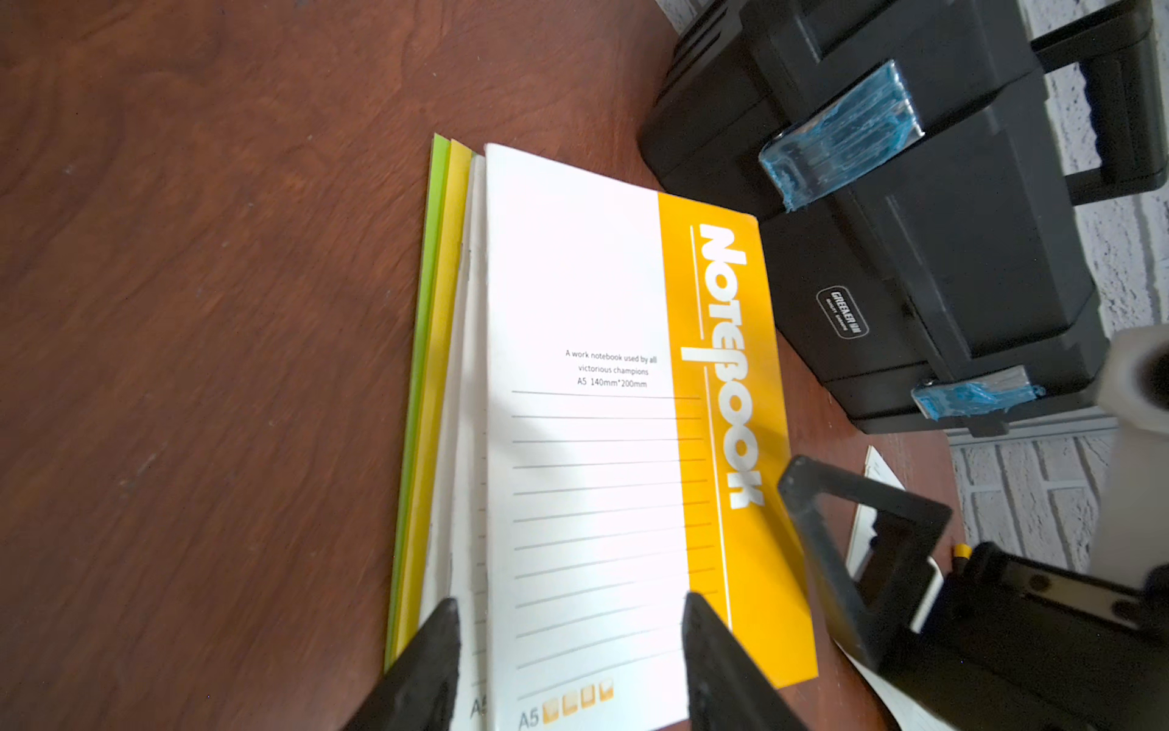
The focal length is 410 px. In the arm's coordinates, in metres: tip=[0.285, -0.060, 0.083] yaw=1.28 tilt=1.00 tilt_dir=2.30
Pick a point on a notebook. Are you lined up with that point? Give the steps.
Notebook: pixel (614, 452)
Going straight down, the gripper lands at: (463, 584)
Gap right in the picture: about 0.056 m
Gap up in the picture: about 0.045 m
Picture right, in the arm's axes = (cos(yaw), sin(yaw)) = (cos(1.28), sin(1.28)) = (0.287, 0.958)
Picture up, in the arm's axes = (-sin(yaw), cos(yaw)) = (-0.958, 0.287)
Move = gap right * picture right + gap up * picture up = 0.056 * (0.287, 0.958) + 0.045 * (-0.958, 0.287) = (-0.027, 0.067) m
Goal = tip + move = (0.285, -0.060) + (-0.027, 0.067) = (0.258, 0.007) m
Length of the move = sqrt((-0.027)^2 + 0.067^2) = 0.072 m
Lined up (within 0.02 m)? 0.072 >= 0.02, so no
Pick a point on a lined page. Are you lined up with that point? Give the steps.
Lined page: pixel (590, 422)
Going straight down, the gripper lands at: (463, 584)
Gap right in the picture: about 0.044 m
Gap up in the picture: about 0.056 m
Picture right, in the arm's axes = (cos(yaw), sin(yaw)) = (cos(1.28), sin(1.28)) = (0.287, 0.958)
Picture up, in the arm's axes = (-sin(yaw), cos(yaw)) = (-0.958, 0.287)
Move = gap right * picture right + gap up * picture up = 0.044 * (0.287, 0.958) + 0.056 * (-0.958, 0.287) = (-0.041, 0.058) m
Goal = tip + move = (0.285, -0.060) + (-0.041, 0.058) = (0.244, -0.002) m
Length of the move = sqrt((-0.041)^2 + 0.058^2) = 0.071 m
Lined up (within 0.02 m)? 0.071 >= 0.02, so no
